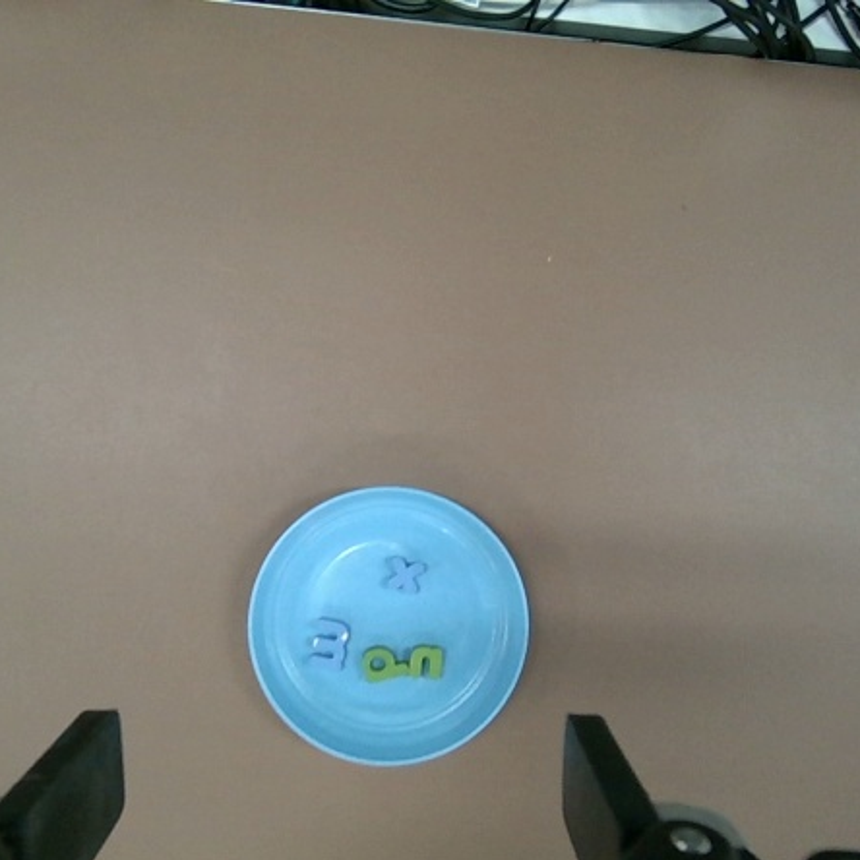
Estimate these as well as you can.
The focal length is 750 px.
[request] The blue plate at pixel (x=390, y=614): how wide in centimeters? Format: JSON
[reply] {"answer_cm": 20.0}
